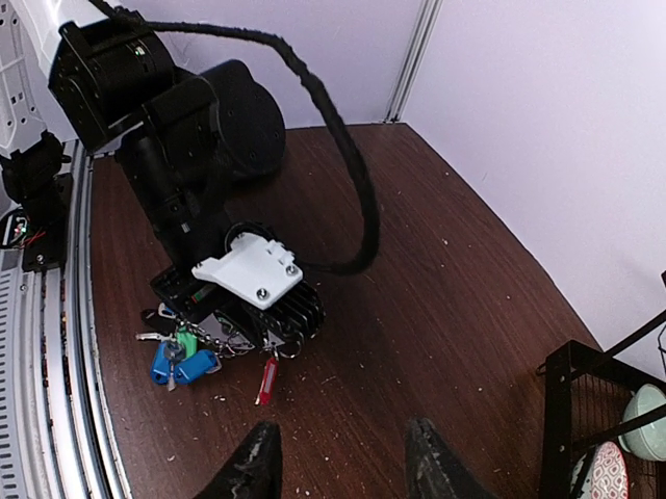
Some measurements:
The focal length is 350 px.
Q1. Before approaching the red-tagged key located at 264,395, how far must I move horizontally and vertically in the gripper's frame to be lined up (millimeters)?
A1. 77 millimeters to the left, 187 millimeters down.

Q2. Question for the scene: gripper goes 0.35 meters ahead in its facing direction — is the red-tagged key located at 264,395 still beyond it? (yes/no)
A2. No.

